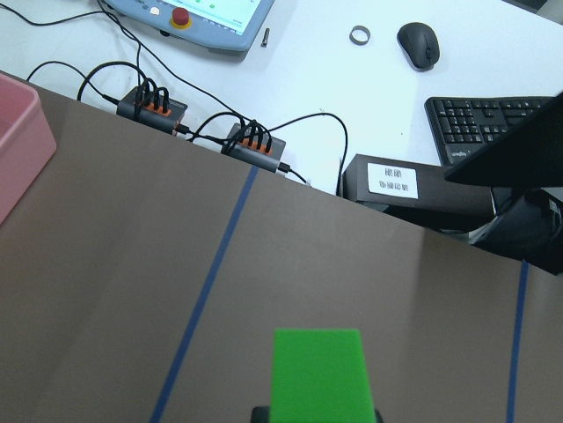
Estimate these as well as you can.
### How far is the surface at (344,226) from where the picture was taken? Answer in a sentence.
Measured from the camera, the surface at (344,226) is 21.6 inches away.

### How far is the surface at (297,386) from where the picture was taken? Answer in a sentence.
Measured from the camera, the surface at (297,386) is 5.4 inches away.

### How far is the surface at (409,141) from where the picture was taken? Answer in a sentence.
Measured from the camera, the surface at (409,141) is 29.7 inches away.

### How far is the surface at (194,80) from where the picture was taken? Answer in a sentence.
Measured from the camera, the surface at (194,80) is 28.3 inches away.

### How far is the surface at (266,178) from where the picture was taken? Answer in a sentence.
Measured from the camera, the surface at (266,178) is 21.8 inches away.

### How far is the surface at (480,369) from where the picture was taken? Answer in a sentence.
Measured from the camera, the surface at (480,369) is 20.1 inches away.

